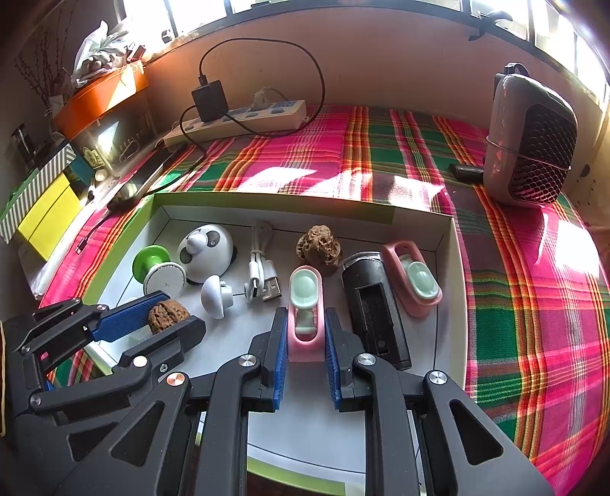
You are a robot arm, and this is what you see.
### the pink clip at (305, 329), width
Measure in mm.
From the image, the width of the pink clip at (305, 329) is estimated at 17 mm.

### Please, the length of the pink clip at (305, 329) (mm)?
Measured end to end, the pink clip at (305, 329) is approximately 49 mm.

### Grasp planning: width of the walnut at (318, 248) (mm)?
The real-world width of the walnut at (318, 248) is close to 26 mm.

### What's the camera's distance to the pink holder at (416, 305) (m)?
The pink holder at (416, 305) sits 0.112 m from the camera.

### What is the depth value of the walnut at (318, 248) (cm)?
The range from the camera to the walnut at (318, 248) is 12.6 cm.

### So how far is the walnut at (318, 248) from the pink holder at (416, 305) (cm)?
The distance from the walnut at (318, 248) to the pink holder at (416, 305) is 6.1 cm.

